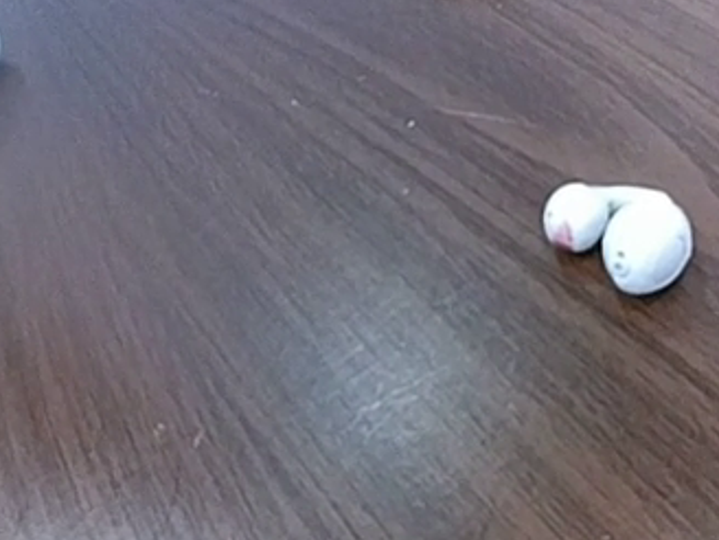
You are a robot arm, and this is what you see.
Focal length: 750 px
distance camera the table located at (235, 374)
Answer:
14.3 centimeters
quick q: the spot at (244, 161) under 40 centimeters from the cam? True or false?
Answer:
True
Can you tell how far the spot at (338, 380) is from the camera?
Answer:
13.5 centimeters
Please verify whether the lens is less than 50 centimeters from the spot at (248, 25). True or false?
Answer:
True
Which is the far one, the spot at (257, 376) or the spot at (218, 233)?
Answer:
The spot at (218, 233)
